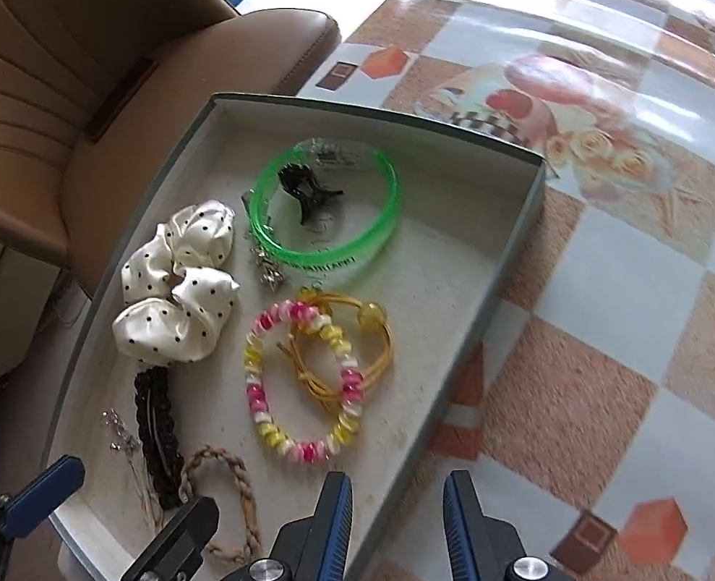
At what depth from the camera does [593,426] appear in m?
0.161

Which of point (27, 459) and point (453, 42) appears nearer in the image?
point (453, 42)

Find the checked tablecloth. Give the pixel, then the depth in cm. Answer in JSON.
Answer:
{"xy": [696, 315], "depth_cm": 15.9}

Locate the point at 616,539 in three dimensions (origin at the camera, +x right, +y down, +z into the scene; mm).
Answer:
(109, 100, 141)

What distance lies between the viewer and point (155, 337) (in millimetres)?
202

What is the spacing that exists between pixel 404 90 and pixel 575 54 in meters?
0.109

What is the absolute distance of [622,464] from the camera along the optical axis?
0.151m

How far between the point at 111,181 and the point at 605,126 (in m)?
0.598

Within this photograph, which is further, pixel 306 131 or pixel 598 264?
pixel 306 131

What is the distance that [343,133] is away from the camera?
0.234 meters

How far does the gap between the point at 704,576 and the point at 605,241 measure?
0.163 metres

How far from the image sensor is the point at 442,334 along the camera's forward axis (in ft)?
0.638

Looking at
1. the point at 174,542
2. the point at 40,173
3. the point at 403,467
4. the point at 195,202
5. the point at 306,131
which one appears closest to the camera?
the point at 174,542

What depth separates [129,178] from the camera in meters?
0.536

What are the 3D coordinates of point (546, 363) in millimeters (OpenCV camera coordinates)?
(81, 30, 178)

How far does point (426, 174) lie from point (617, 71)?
0.140m

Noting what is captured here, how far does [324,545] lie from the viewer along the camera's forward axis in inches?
3.22

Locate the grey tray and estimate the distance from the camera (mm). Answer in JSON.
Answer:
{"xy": [465, 344], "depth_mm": 161}

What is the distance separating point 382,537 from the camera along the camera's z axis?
0.177 metres
